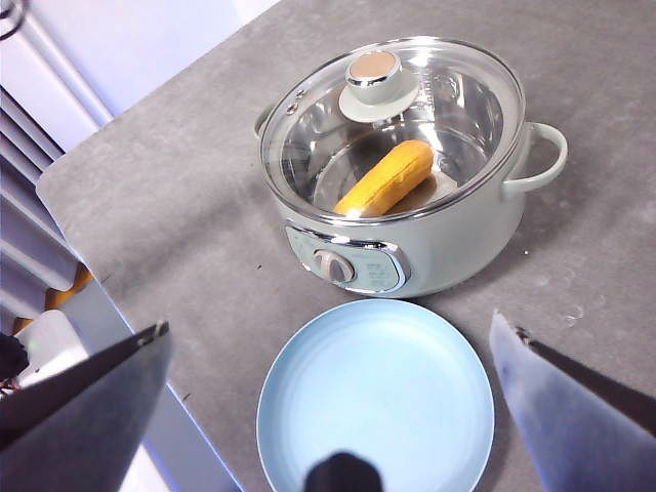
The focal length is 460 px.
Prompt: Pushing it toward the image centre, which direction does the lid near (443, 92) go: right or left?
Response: Left

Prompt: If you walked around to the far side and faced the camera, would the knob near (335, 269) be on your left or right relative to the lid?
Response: Right

